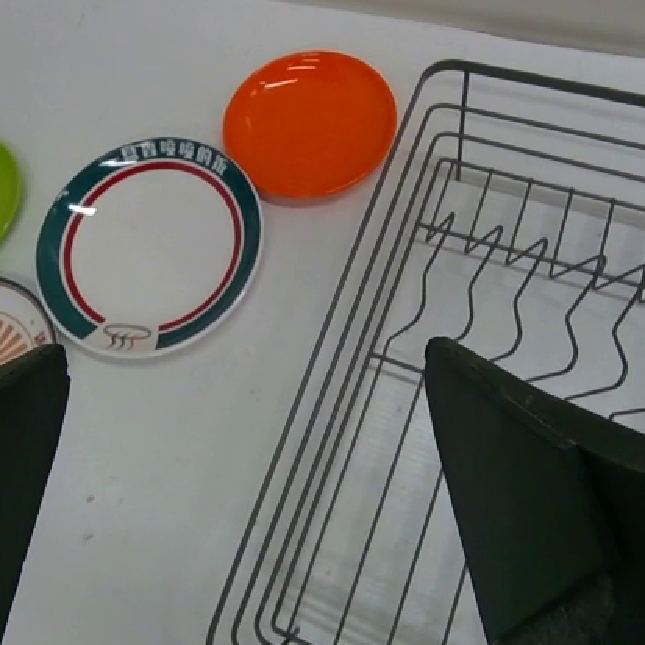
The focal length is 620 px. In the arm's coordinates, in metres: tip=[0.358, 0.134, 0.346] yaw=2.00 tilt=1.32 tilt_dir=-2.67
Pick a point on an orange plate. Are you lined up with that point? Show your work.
Orange plate: pixel (311, 121)
Where the gripper would land, going straight down: (340, 494)
Error right in the image ≈ -0.005 m
Error up in the image ≈ 0.310 m
Image right, in the arm's axes = (cos(yaw), sin(yaw)) = (cos(2.00), sin(2.00)) = (-0.416, 0.909)
Image up, in the arm's axes = (-sin(yaw), cos(yaw)) = (-0.909, -0.416)
Move = error right * image right + error up * image up = -0.005 * (-0.416, 0.909) + 0.310 * (-0.909, -0.416) = (-0.280, -0.134) m
New position = tip + move = (0.358, 0.134) + (-0.280, -0.134) = (0.078, 0.000) m
Length of the move = sqrt((-0.280)^2 + (-0.134)^2) = 0.310 m
Lined up (within 0.02 m)? 0.310 >= 0.02, so no
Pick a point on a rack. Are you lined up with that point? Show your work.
Rack: pixel (567, 227)
Where the gripper would land, going straight down: (340, 494)
Error right in the image ≈ 0.187 m
Error up in the image ≈ 0.188 m
Image right, in the arm's axes = (cos(yaw), sin(yaw)) = (cos(2.00), sin(2.00)) = (-0.416, 0.909)
Image up, in the arm's axes = (-sin(yaw), cos(yaw)) = (-0.909, -0.416)
Move = error right * image right + error up * image up = 0.187 * (-0.416, 0.909) + 0.188 * (-0.909, -0.416) = (-0.249, 0.092) m
New position = tip + move = (0.358, 0.134) + (-0.249, 0.092) = (0.109, 0.226) m
Length of the move = sqrt((-0.249)^2 + 0.092^2) = 0.265 m
Lined up (within 0.02 m)? 0.265 >= 0.02, so no
